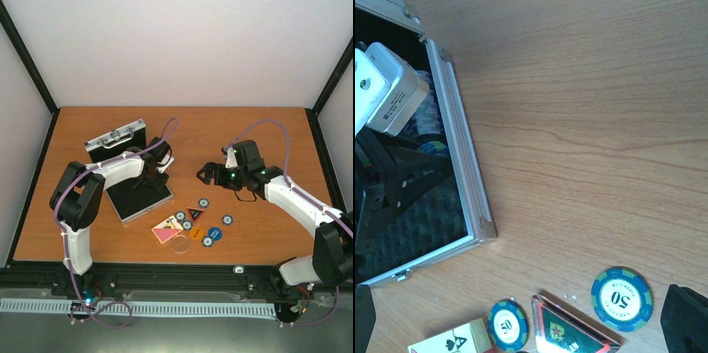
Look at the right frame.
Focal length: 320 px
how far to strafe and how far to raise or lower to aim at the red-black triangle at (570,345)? About 0.037 m to the right and 0.120 m down.
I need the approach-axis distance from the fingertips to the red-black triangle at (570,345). Around 0.080 m forward.
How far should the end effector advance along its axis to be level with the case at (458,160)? 0.183 m in the pointing direction.
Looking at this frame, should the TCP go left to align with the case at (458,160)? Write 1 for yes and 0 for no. 1
